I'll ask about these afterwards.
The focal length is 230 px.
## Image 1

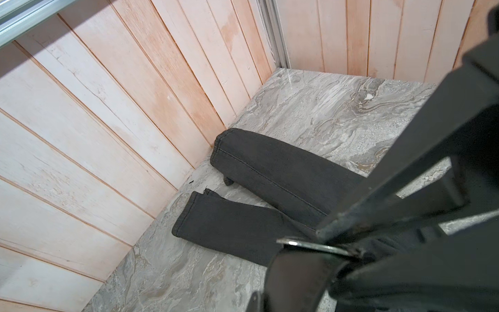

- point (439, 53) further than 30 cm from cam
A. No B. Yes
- B
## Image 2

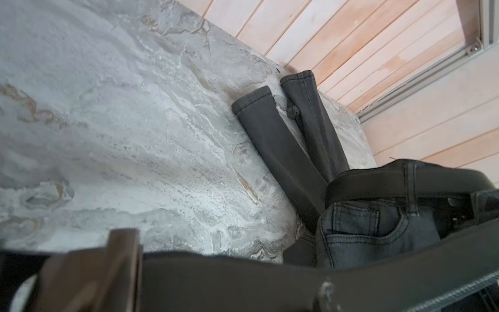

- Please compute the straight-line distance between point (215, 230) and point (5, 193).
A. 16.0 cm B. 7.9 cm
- A
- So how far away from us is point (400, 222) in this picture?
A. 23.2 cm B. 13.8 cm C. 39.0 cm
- A
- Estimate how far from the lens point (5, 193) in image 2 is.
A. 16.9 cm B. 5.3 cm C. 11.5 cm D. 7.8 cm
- A
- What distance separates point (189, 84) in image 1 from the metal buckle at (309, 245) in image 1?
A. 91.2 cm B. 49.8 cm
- B
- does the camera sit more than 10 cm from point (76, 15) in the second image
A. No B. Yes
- B
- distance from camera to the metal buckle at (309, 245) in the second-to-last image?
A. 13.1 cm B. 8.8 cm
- B
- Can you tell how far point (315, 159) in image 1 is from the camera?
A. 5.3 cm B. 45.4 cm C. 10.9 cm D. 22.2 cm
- B
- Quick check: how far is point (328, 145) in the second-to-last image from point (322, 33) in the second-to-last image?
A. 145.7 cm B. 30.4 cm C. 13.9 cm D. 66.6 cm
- B
